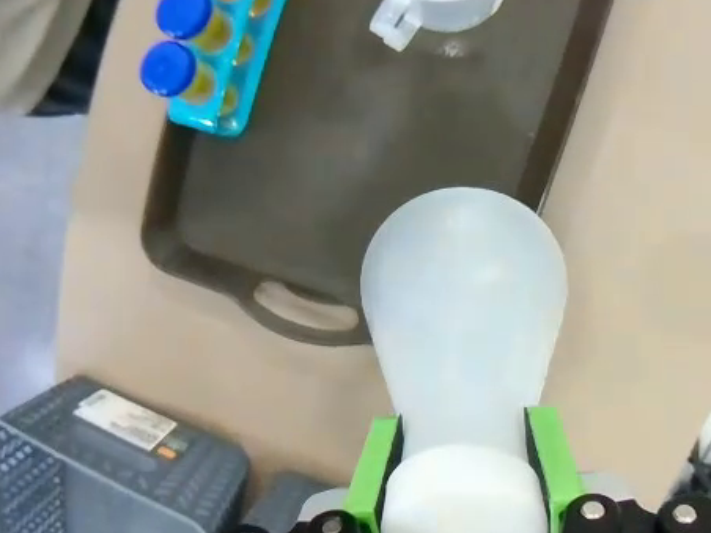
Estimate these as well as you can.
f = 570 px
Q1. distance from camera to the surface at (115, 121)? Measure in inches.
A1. Roughly 17.8 inches.

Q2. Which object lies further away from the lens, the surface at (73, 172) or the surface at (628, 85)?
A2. Farther: the surface at (73, 172)

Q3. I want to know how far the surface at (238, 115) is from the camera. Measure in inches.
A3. I'd say 15.9 inches.

